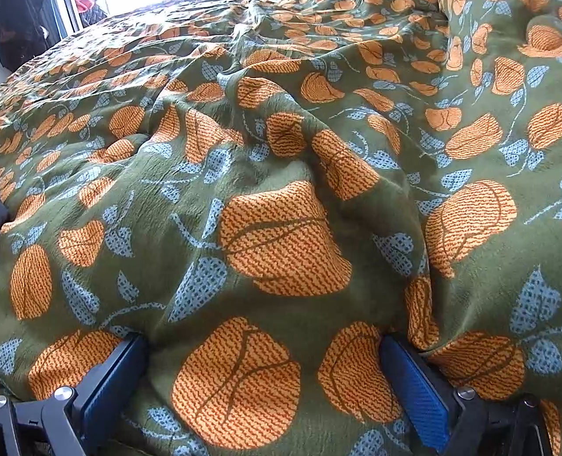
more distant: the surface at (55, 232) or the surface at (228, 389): the surface at (55, 232)
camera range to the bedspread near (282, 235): 3.4 inches
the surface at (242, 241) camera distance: 3.4 inches
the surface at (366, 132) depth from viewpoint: 5.1 inches
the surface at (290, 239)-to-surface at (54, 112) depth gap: 4.7 inches
